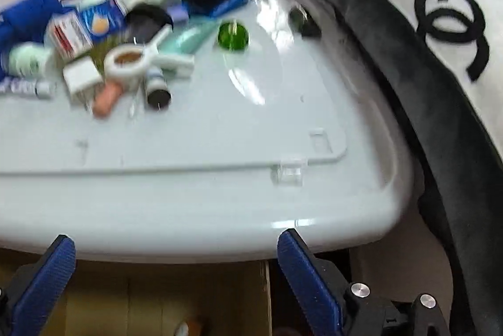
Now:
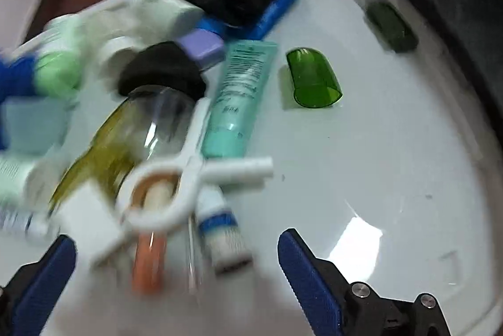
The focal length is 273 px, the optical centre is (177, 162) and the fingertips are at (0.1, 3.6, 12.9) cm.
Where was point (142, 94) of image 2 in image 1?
[134, 22]
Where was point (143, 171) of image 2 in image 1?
[123, 50]
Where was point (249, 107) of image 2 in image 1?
[192, 41]
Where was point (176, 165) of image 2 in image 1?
[142, 50]
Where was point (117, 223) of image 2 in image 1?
[98, 72]
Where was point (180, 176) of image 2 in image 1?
[142, 56]
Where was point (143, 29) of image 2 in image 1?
[144, 0]
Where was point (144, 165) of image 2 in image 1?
[124, 47]
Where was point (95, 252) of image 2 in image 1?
[80, 84]
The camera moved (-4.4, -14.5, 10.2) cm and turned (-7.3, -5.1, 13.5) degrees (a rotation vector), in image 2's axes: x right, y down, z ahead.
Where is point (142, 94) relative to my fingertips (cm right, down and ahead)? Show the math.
In image 1: (134, 22)
Lens distortion: too large to triangulate
Depth ≈ 16.6 cm
Right of the camera = (x - centre x) · depth / focal length = (142 - 177) · 16.6 / 273 = -2.1 cm
Down from the camera = (y - centre y) · depth / focal length = (94 - 162) · 16.6 / 273 = -4.1 cm
From the fingertips = (right, down, depth) - fingertips = (-2.1, -4.1, 16.6) - (0.1, 3.6, 12.9) = (-2.2, -7.7, 3.7) cm
Between the fingers? no
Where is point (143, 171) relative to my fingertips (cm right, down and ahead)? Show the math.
In image 1: (123, 50)
Lens distortion: too large to triangulate
Depth ≈ 14.9 cm
Right of the camera = (x - centre x) · depth / focal length = (143 - 177) · 14.9 / 273 = -1.9 cm
Down from the camera = (y - centre y) · depth / focal length = (171 - 162) · 14.9 / 273 = 0.5 cm
From the fingertips = (right, down, depth) - fingertips = (-1.9, 0.5, 14.9) - (0.1, 3.6, 12.9) = (-2.0, -3.1, 2.0) cm
Between the fingers? no
